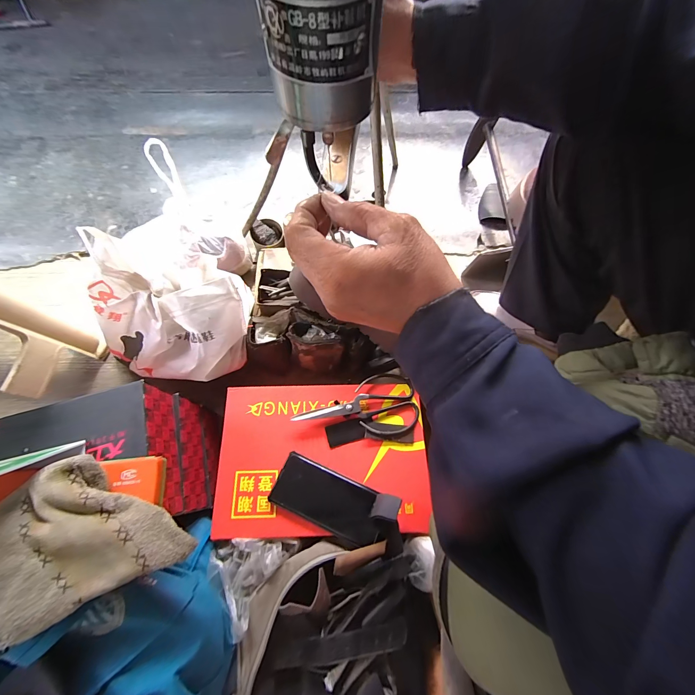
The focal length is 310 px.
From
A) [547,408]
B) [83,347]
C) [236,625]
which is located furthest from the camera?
[83,347]

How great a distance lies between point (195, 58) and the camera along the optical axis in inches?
41.70

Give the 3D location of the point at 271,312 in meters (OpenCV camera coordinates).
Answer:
(-0.148, -0.069, 0.607)

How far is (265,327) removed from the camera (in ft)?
1.963

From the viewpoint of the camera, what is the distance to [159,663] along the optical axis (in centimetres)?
30.4

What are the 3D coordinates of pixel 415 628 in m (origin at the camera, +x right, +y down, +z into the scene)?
(0.091, 0.374, 0.415)

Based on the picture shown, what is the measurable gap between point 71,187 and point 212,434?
77.8 cm

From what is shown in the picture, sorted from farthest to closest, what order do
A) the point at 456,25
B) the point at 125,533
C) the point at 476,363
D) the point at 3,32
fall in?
1. the point at 3,32
2. the point at 125,533
3. the point at 456,25
4. the point at 476,363

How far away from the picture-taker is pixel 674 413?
226mm

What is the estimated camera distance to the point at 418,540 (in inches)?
17.37

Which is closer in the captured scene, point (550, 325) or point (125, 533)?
point (125, 533)

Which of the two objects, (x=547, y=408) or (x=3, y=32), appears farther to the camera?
(x=3, y=32)

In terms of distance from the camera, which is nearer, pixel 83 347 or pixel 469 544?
pixel 469 544

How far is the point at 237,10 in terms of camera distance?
47.06 inches

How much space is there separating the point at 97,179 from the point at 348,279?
3.243 feet

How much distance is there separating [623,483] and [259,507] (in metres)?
0.431

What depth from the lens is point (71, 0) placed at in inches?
43.74

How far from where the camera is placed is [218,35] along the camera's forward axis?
44.31 inches

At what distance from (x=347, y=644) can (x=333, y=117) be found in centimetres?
52.0

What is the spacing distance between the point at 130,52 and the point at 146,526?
1489 mm

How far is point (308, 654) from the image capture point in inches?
14.74

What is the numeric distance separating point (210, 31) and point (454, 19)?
4.556ft

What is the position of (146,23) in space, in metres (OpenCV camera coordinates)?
(-0.740, -1.192, 1.143)
